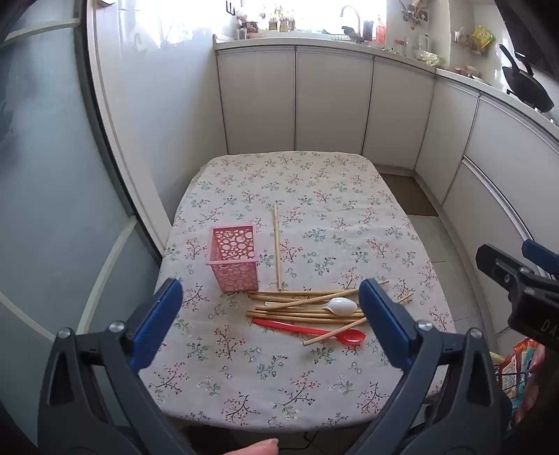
depth at the surface at (237, 284) (cm) = 35.4
camera depth of the red plastic spoon (cm) = 31.0
range to the surface at (367, 103) (cm) = 93.5
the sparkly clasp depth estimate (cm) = Not in the image.
distance camera to the white plastic spoon (cm) = 32.7
